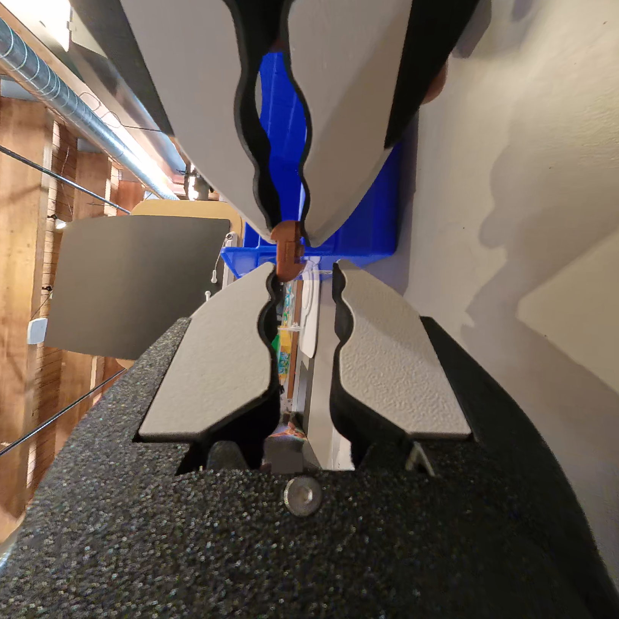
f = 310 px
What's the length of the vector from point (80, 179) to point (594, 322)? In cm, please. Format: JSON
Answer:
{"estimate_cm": 530.8}
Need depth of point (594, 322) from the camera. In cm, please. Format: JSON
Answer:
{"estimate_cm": 9.6}
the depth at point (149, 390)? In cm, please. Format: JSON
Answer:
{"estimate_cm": 7.3}
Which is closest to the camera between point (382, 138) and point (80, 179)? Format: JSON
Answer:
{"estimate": "point (382, 138)"}
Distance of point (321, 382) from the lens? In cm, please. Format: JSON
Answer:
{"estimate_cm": 44.4}
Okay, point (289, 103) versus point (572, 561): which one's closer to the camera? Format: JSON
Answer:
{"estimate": "point (572, 561)"}
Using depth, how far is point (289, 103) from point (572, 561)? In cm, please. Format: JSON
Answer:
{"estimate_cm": 40.8}
